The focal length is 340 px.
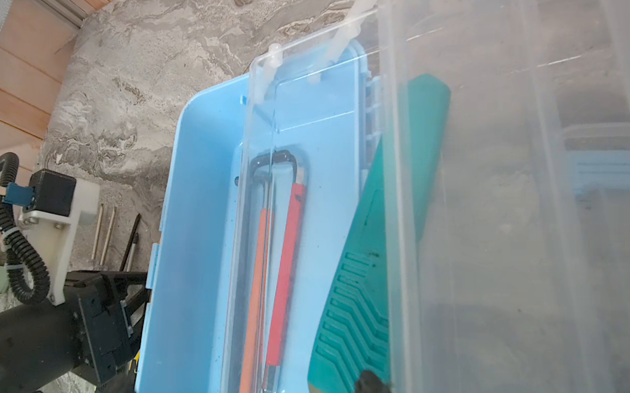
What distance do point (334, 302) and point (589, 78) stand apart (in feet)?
0.614

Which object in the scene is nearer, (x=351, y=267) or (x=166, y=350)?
(x=351, y=267)

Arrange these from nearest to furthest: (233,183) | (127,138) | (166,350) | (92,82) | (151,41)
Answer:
(166,350) < (233,183) < (127,138) < (151,41) < (92,82)

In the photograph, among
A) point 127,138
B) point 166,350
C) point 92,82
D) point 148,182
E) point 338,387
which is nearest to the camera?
point 338,387

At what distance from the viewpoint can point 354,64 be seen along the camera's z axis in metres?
0.213

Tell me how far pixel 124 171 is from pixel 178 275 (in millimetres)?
238

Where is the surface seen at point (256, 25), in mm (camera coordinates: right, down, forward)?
(-66, -176, 369)

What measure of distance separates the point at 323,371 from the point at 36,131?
77.2 cm

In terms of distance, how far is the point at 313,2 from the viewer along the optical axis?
0.340 m

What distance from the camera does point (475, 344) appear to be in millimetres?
207

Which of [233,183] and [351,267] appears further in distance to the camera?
[233,183]

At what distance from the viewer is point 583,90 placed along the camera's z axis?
0.734 ft

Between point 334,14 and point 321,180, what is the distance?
0.500 ft

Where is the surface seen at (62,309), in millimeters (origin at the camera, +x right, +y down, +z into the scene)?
(-176, 74, 207)

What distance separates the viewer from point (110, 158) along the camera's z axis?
43.1 centimetres

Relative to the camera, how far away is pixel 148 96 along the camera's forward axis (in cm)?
43.1

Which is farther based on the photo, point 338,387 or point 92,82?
point 92,82

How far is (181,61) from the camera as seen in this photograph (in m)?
0.418

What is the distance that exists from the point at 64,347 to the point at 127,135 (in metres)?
0.302

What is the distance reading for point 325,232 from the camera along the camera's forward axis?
26.0 centimetres

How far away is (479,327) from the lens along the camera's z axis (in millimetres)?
209

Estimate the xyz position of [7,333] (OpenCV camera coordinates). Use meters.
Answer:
(-0.191, 0.081, 0.177)

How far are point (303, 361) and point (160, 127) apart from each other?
0.308 meters
